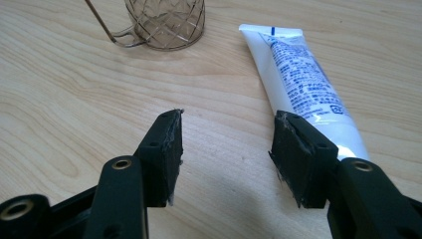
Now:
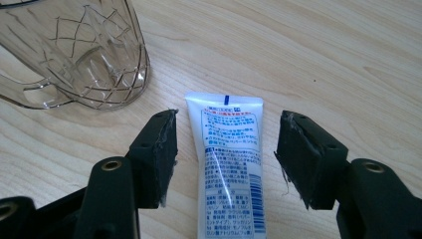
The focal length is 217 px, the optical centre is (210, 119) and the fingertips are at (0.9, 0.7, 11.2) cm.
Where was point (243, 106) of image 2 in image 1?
[287, 35]
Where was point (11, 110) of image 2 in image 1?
[95, 55]
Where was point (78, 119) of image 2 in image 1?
[150, 57]
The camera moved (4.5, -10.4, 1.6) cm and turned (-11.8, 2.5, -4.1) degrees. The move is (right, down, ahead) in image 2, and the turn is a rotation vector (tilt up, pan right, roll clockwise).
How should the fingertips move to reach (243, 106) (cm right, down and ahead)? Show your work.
Same point in image 1: (287, 35)
Lens distortion: small
Corrected for the turn = (287, 35) rotated by (11.8, -2.5, 4.1) degrees = (292, -13)
Parallax in y = -13 - 106 = -119 px
Pixels from centre = -13 - 119 = -132 px
Depth = (focal length × move down - pixels from centre × move ahead) / parallax = (217 × (-10.4) - (-132) × 1.6) / (-119) = (-2256.8 - (-211.2)) / (-119) = -2045.6 / (-119) = 17.2 cm
Right of the camera = (x - centre x) × depth / focal length = (243 - 210) × 17.2 / 217 = 2.6 cm
Down from the camera = (y - centre y) × depth / focal length = (106 - 119) × 17.2 / 217 = -1.0 cm
Offset = (right, down, depth) - fingertips = (2.6, -1.0, 17.2) - (0.9, 0.7, 11.2) = (1.7, -1.7, 6.0) cm
Between the fingers? no
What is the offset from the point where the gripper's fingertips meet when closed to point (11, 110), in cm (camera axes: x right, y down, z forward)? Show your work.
Same point in image 1: (95, 55)
Lens distortion: small
Corrected for the turn = (95, 55) rotated by (11.8, -2.5, 4.1) degrees = (78, -10)
Parallax in y = -10 - 110 = -120 px
Pixels from centre = -10 - 119 = -129 px
Depth = (focal length × move down - pixels from centre × move ahead) / parallax = (217 × (-10.4) - (-129) × 1.6) / (-120) = (-2256.8 - (-206.4)) / (-120) = -2050.4 / (-120) = 17.1 cm
Right of the camera ≈ -15.9 cm
Down from the camera ≈ -0.7 cm
Offset = (right, down, depth) - fingertips = (-15.9, -0.7, 17.1) - (0.9, 0.7, 11.2) = (-16.8, -1.4, 5.9) cm
Between the fingers? no
